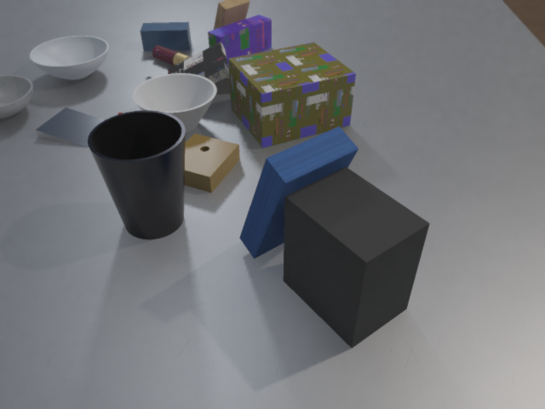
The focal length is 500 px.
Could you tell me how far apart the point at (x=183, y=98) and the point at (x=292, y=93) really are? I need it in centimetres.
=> 16.5
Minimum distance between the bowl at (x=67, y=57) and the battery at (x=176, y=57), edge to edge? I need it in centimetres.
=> 6.8
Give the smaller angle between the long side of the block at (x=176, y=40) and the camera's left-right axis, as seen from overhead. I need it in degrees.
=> 3
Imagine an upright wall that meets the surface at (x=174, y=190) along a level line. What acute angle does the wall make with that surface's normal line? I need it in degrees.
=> 83
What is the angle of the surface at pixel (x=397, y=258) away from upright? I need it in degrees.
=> 0
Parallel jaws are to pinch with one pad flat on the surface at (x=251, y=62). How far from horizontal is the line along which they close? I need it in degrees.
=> 90
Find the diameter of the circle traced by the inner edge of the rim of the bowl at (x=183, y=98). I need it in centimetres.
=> 9.7
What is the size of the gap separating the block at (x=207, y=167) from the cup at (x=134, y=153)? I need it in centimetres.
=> 2.8
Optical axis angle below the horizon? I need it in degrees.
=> 40
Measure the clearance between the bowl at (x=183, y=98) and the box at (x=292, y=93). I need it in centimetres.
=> 2.3
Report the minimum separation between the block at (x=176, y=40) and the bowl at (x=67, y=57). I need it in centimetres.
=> 6.4
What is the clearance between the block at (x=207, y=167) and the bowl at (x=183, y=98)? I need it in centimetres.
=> 2.2
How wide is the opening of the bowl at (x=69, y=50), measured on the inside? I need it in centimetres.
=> 10.7
